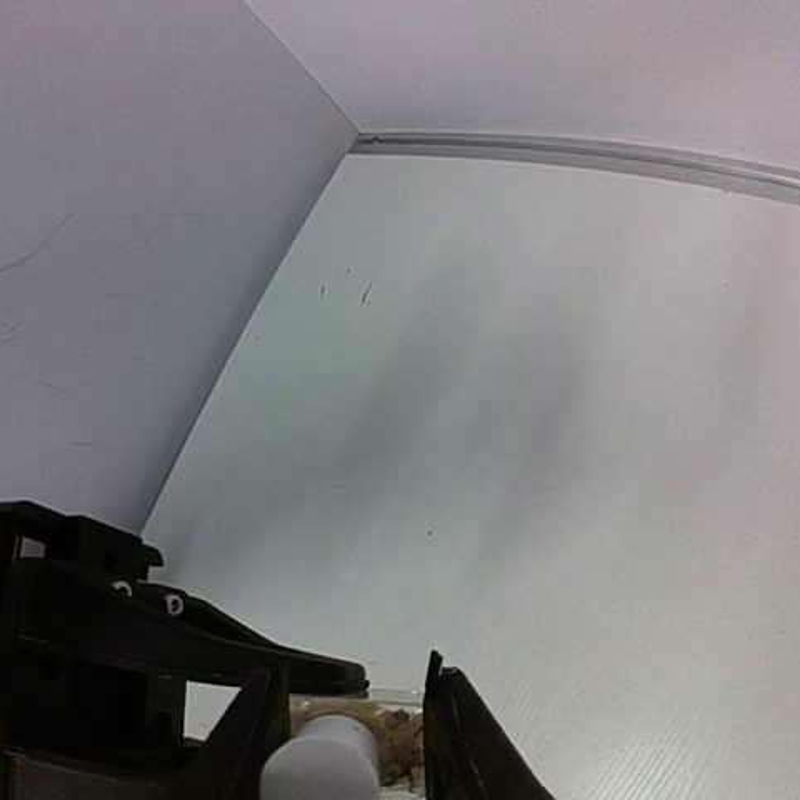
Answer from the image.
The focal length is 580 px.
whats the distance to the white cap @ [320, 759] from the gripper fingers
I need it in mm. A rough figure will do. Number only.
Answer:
27
